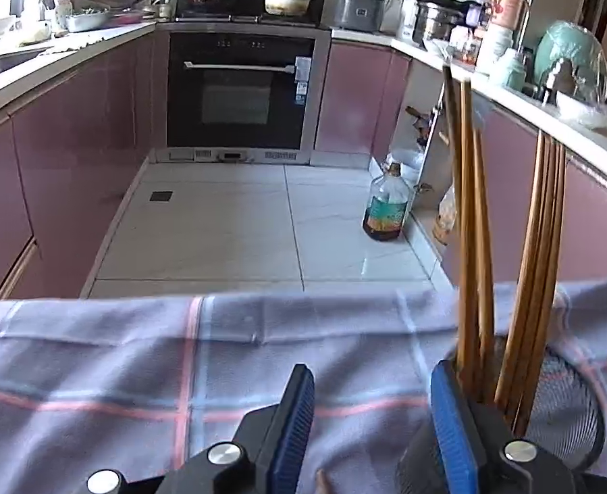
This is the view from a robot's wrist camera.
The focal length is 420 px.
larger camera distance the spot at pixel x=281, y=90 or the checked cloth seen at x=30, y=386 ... The spot at pixel x=281, y=90
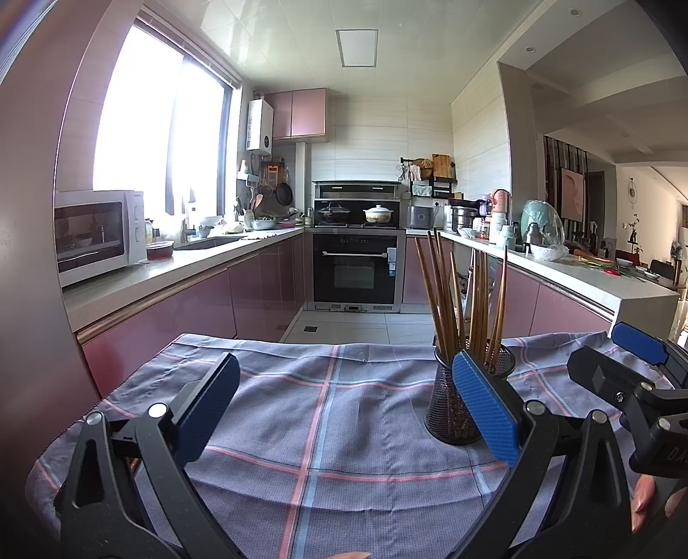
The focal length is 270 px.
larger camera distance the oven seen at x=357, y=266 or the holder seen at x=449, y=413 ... The oven
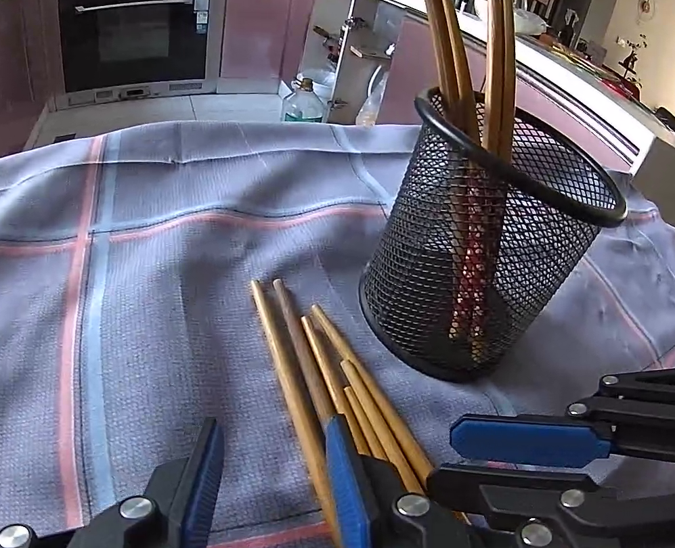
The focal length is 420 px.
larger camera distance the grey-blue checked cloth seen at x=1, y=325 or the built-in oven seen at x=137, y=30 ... The built-in oven
